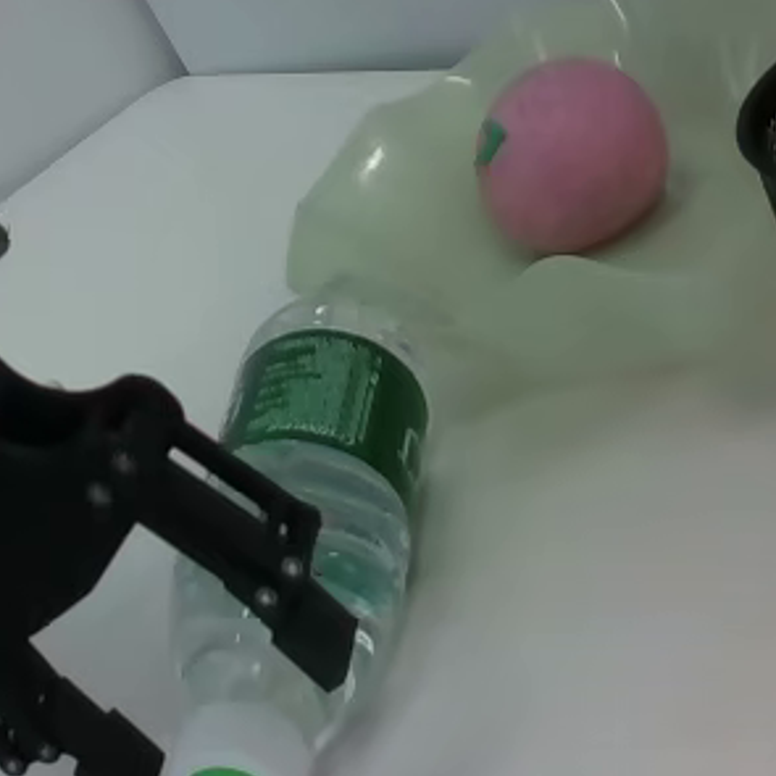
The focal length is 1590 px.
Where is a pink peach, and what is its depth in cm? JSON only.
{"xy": [574, 153], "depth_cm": 51.4}
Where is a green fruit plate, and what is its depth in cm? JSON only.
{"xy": [614, 311], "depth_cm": 43.7}
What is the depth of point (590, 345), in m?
0.461
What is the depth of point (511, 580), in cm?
42.2
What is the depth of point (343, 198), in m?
0.563
